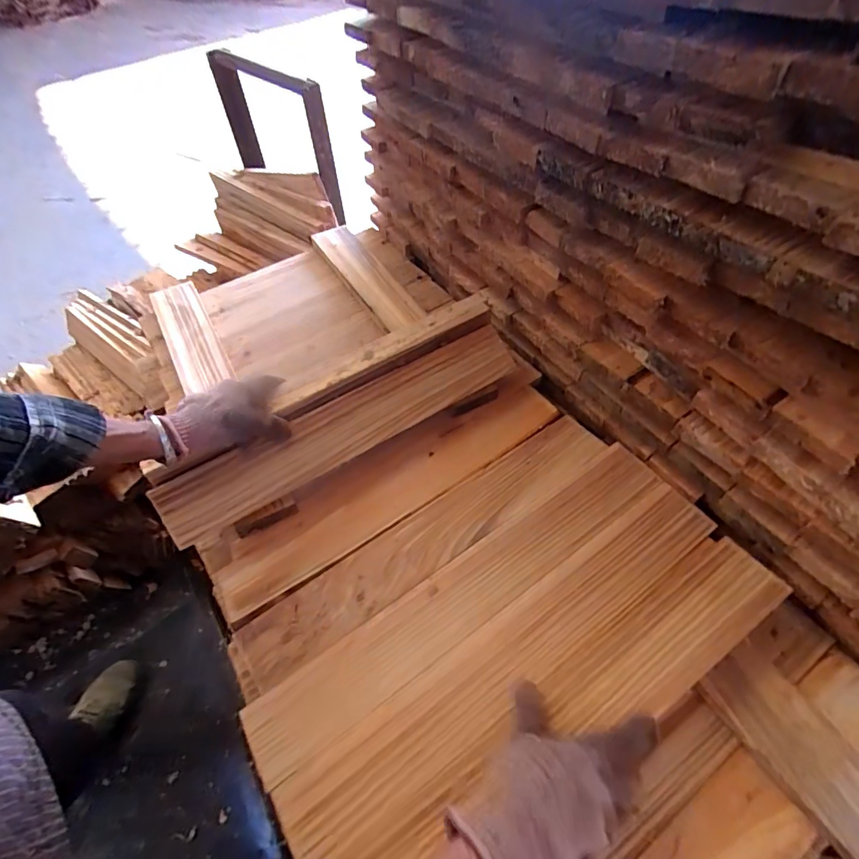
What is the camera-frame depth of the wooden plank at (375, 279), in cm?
82.3
